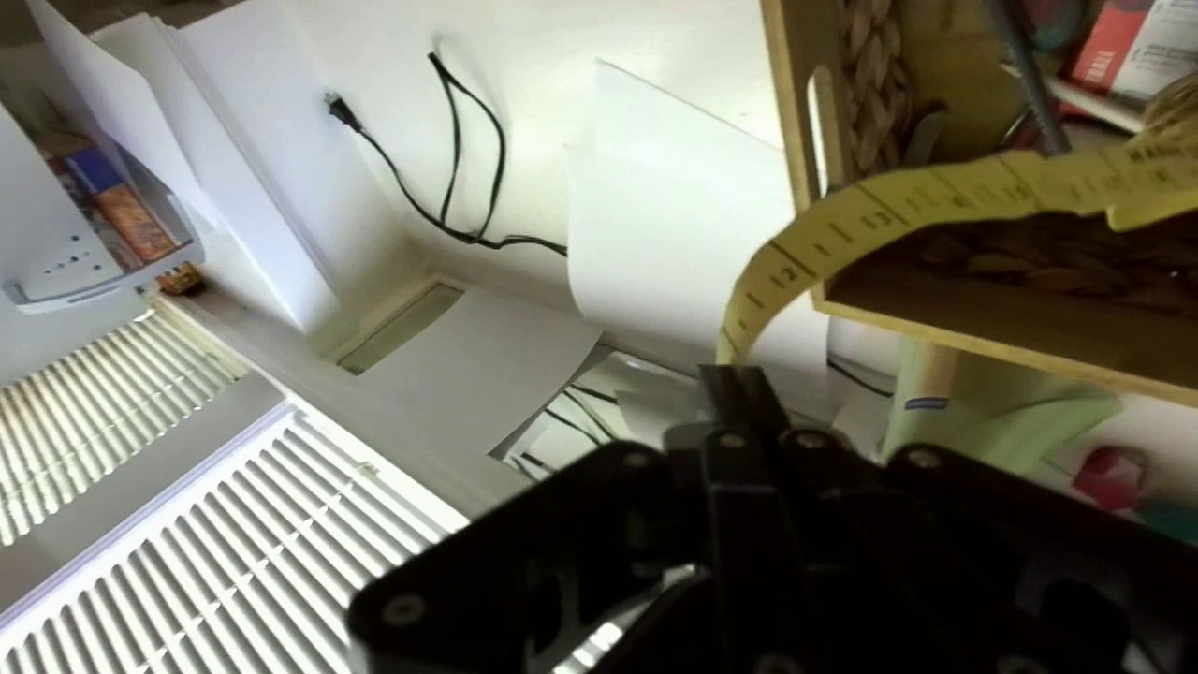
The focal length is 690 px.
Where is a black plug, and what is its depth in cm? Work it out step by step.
Position in the image: (339, 109)
Opposite edges: (326, 93), (357, 132)
Size in pixels = sqrt((357 - 326)^2 + (132 - 93)^2) = 50 px
True size ≈ 6.3 cm
Distance = focal length * true size / size in pixels = 690 * 6.3 / 50 = 86.9 cm
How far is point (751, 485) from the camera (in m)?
0.107
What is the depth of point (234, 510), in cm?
79.1
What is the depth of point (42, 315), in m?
1.027
